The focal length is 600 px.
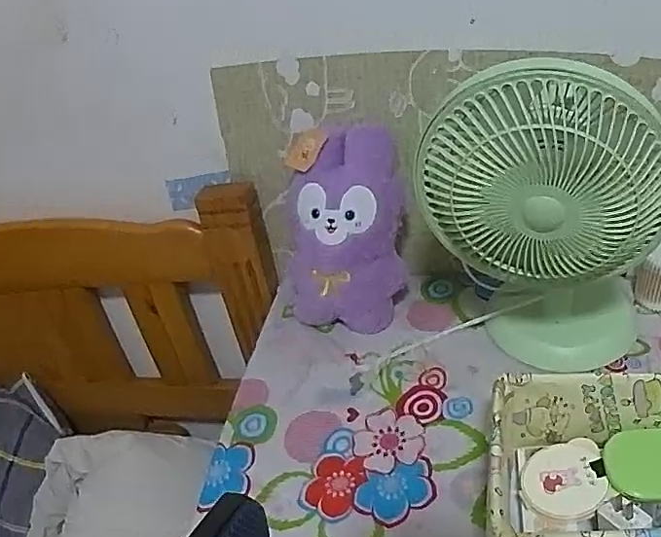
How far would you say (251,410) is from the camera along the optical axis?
2.009ft

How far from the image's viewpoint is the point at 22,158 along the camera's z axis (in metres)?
0.772

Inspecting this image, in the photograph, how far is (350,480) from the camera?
1.696ft

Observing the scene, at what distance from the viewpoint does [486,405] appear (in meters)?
0.558

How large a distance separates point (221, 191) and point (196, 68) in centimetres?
14.8

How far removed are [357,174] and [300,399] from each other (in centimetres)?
24.2

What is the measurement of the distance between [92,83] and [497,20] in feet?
1.593

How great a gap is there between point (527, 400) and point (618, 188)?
0.614ft

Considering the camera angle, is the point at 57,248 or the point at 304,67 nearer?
the point at 304,67

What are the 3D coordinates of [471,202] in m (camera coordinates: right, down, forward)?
(0.110, -0.053, 0.463)

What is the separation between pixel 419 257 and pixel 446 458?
295 mm

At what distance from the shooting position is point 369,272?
645mm

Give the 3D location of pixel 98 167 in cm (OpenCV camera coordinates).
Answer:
(-31.9, -13.6, 76.0)

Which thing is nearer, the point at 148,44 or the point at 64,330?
the point at 148,44

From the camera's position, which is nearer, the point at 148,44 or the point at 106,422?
the point at 148,44

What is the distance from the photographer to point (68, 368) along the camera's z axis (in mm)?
954

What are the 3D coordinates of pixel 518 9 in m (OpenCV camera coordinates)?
(0.174, -0.269, 0.550)

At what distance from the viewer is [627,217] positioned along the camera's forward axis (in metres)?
0.417

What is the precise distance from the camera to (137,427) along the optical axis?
1002 millimetres

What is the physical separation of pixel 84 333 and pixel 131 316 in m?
0.101

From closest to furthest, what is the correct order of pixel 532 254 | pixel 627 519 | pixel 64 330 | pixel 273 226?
pixel 627 519, pixel 532 254, pixel 273 226, pixel 64 330

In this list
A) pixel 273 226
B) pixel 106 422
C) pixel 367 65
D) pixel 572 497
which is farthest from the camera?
pixel 106 422

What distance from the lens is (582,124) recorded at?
15.38 inches
